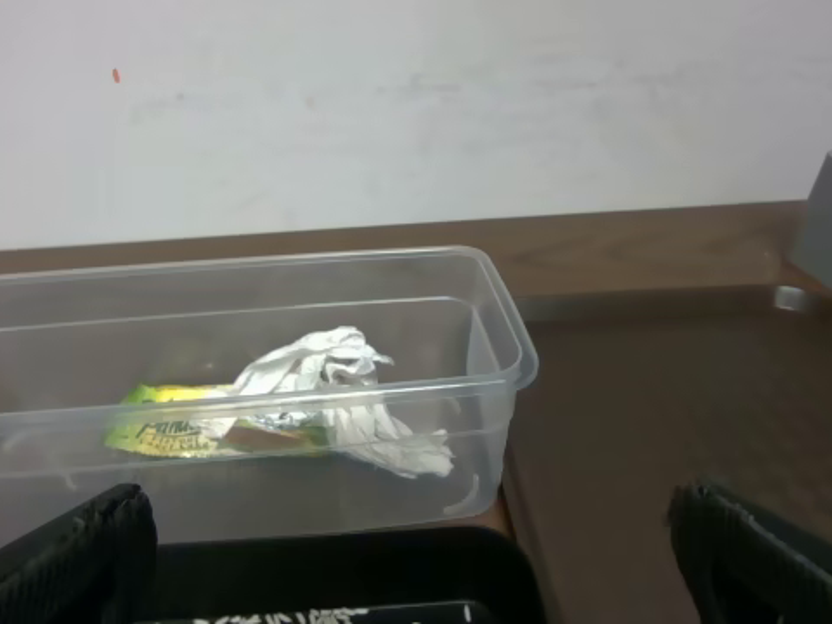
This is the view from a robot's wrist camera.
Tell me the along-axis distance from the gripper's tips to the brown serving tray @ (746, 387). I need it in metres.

About 0.245 m

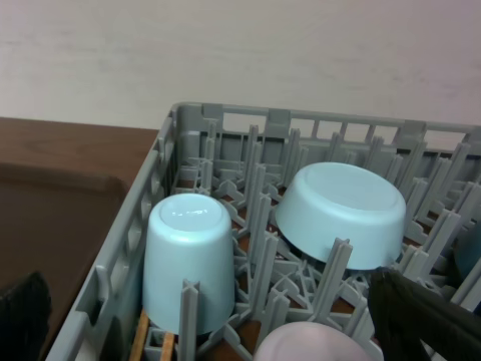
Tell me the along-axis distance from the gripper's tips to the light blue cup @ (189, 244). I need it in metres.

About 0.099 m

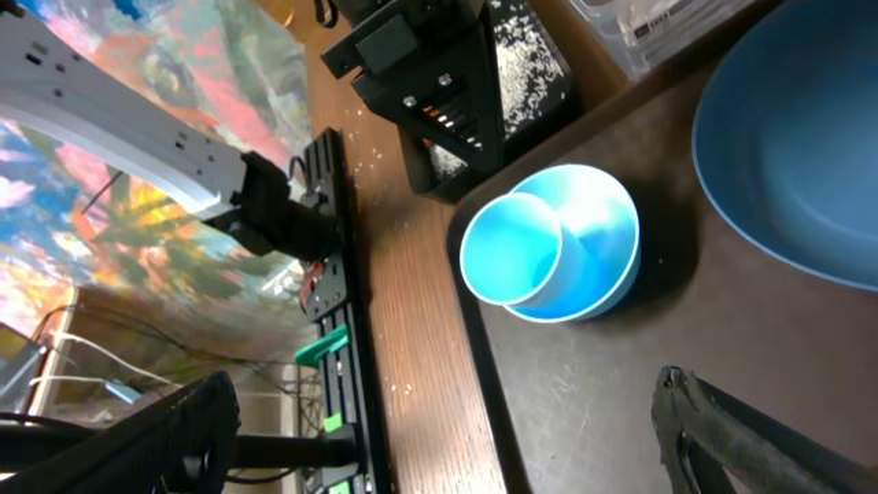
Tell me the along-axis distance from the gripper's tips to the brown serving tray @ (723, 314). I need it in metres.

About 0.164 m

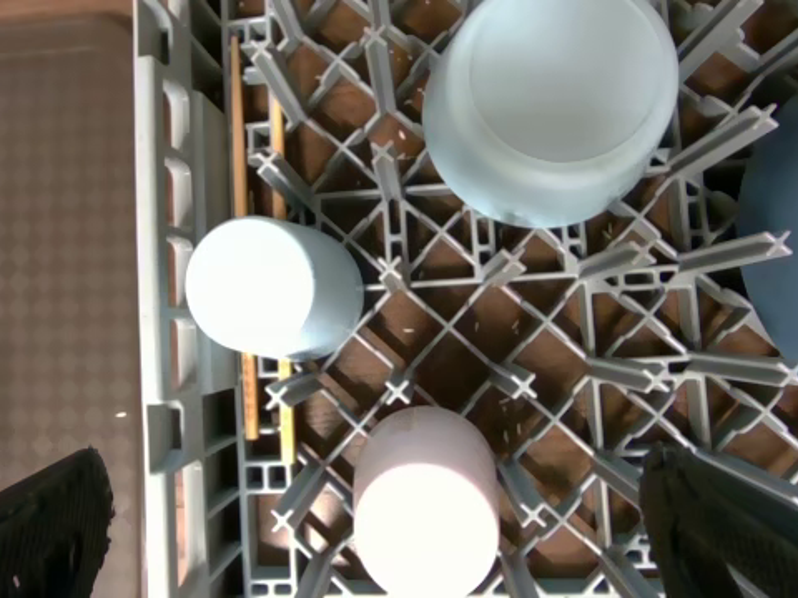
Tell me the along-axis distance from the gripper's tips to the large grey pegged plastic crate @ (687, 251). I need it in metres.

About 0.204 m

